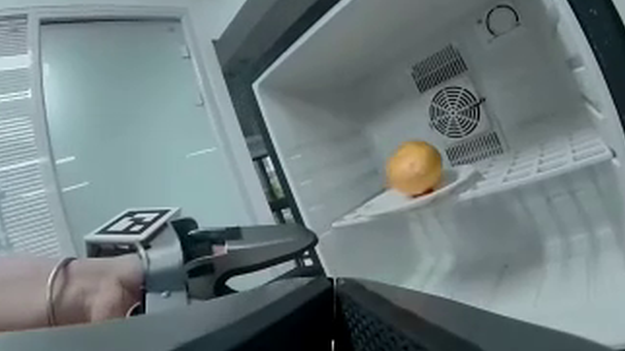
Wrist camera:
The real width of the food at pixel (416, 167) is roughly 66 millimeters.
